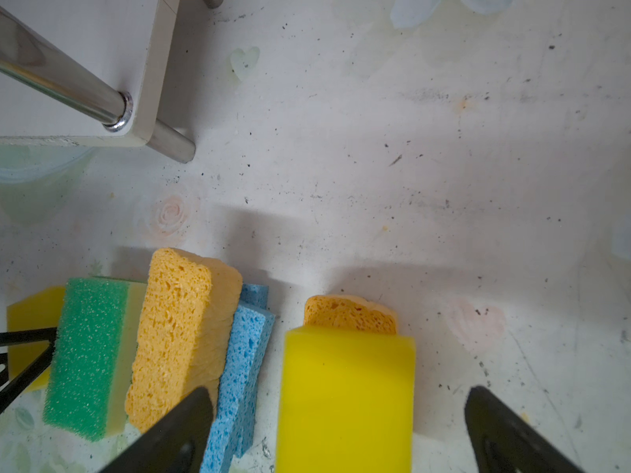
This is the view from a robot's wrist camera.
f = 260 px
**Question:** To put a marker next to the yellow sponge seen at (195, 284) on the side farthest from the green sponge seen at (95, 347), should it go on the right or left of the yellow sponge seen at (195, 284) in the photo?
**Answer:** Right.

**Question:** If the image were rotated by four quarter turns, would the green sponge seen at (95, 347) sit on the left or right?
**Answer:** Left.

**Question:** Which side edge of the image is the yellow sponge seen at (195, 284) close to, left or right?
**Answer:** Left.

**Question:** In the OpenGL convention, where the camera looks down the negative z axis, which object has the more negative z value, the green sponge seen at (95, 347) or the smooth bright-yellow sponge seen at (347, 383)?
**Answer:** The green sponge.

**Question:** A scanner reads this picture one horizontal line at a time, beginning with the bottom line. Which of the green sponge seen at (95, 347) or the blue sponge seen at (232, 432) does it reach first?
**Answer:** The blue sponge.

